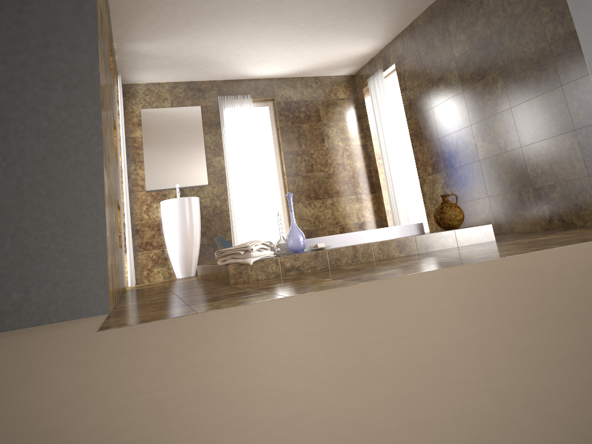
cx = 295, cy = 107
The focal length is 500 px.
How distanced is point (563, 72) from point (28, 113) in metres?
3.69

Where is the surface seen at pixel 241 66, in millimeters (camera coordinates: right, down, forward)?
(-711, -532, 6499)

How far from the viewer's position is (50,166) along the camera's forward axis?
2449 millimetres

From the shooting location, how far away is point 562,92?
3.89m

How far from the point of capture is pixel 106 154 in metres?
2.77

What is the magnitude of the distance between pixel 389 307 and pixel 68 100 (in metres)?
1.99

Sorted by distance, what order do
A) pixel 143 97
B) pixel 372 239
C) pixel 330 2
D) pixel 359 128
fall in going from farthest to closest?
1. pixel 359 128
2. pixel 143 97
3. pixel 330 2
4. pixel 372 239

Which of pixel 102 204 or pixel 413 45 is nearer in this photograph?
pixel 102 204

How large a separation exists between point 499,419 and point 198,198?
19.0 ft

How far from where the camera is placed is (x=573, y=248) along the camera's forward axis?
2153 mm

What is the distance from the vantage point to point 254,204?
6.48 m

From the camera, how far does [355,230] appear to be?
22.3 ft

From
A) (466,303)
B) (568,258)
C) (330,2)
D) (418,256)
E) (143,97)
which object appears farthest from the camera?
(143,97)

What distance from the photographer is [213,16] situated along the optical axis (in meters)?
5.04

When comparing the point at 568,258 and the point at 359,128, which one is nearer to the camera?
the point at 568,258

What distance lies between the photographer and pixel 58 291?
7.56 feet

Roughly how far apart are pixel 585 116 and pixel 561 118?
22 centimetres

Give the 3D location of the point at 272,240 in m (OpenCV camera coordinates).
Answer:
(-0.42, 2.41, 9.01)

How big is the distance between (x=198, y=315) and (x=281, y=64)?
5.09m

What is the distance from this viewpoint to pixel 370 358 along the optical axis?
2.54ft

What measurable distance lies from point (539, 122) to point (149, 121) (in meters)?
4.54

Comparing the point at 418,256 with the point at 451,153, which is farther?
the point at 451,153

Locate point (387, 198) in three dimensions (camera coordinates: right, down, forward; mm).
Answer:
(1258, 1249, 6861)
